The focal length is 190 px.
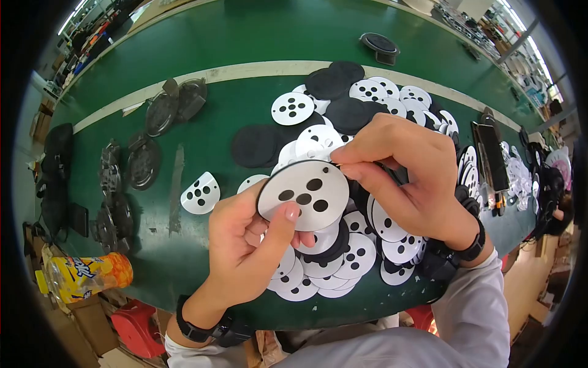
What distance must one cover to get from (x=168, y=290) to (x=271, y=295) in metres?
0.171

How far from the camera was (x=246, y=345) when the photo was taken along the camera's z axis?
1.303ft

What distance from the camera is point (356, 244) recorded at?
0.678ft

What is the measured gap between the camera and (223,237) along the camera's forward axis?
0.352ft

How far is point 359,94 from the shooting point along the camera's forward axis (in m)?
0.269

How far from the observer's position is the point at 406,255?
7.67 inches

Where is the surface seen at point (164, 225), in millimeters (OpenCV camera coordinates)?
(-204, 67, 226)

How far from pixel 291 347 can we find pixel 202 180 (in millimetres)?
361

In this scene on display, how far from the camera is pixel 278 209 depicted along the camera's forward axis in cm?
12.3

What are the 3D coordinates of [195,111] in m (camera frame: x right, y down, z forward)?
(-0.161, -0.107, 0.246)

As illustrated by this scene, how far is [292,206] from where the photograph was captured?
0.414ft

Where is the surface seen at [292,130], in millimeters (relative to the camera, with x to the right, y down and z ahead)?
(-10, -70, 256)

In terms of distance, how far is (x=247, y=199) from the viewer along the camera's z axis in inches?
4.46

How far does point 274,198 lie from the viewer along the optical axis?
0.118 m

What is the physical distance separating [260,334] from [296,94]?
63.2 centimetres

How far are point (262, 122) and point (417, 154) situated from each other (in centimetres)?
22.3

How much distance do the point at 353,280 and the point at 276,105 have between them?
269 millimetres
